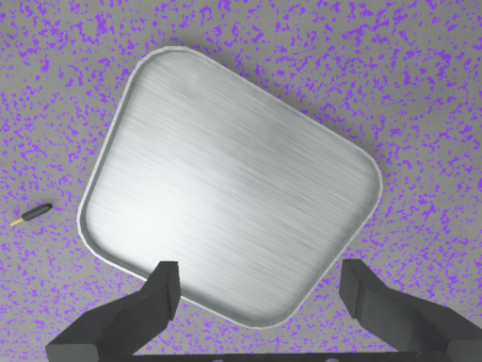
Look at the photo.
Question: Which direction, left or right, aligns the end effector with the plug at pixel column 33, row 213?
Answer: The answer is left.

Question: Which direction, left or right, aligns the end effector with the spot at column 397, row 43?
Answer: The answer is right.

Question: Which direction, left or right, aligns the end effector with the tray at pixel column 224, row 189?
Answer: The answer is left.

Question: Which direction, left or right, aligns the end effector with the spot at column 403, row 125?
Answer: The answer is right.

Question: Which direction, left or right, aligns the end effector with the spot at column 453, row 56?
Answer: The answer is right.

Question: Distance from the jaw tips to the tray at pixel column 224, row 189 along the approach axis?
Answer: 3.8 inches ahead.

